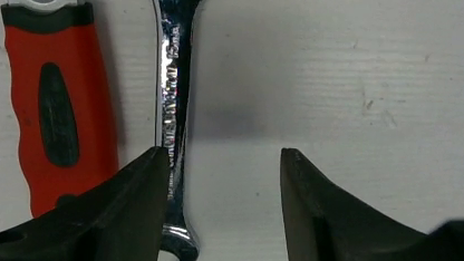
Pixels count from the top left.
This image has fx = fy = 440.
Q1. Please find the distance between the small wrench at (176, 58) and the gripper's fingertips.
A1. about 0.040 m

Q2. Forward distance along the gripper's axis, fingertips to the red-handled wrench at (60, 104)?
A2. about 0.016 m

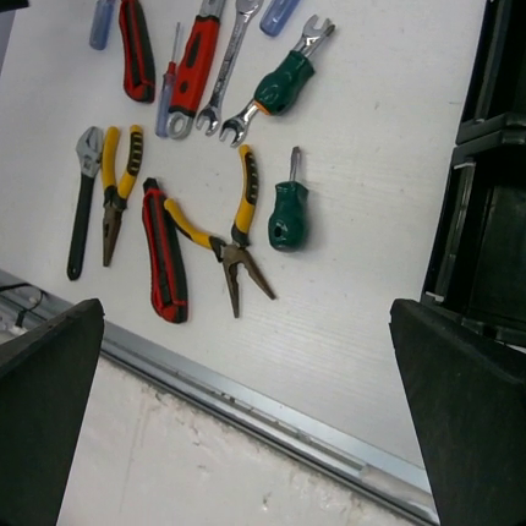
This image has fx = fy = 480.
Q3. Please find the distance between the red-handled wrench and the gripper's fingertips.
A3. about 0.415 m

Q4. Forward distance along the gripper's axis, fingertips to the green screwdriver?
A4. about 0.203 m

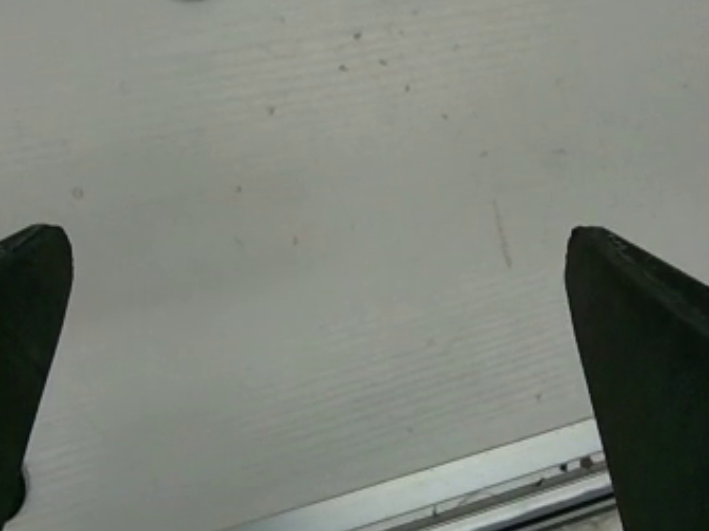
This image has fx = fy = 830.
Q5. Please find the distance between the metal strip at (365, 519) and the gripper's fingertips.
A5. about 0.232 m

